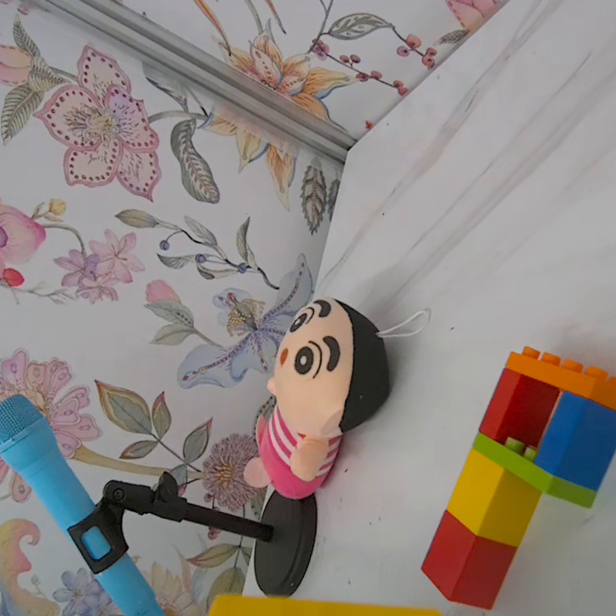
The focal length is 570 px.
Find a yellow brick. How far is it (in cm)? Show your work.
Location: (492, 502)
Opposite edges: (479, 535), (506, 470)
Size in pixels = √((506 - 479)² + (535 - 470)²) = 70 px
Physical size ≈ 3.6 cm
Depth = focal length × physical size / size in pixels = 570 × 3.6 / 70 = 29.3 cm
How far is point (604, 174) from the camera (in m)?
0.346
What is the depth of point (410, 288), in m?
0.514
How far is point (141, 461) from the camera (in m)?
0.688
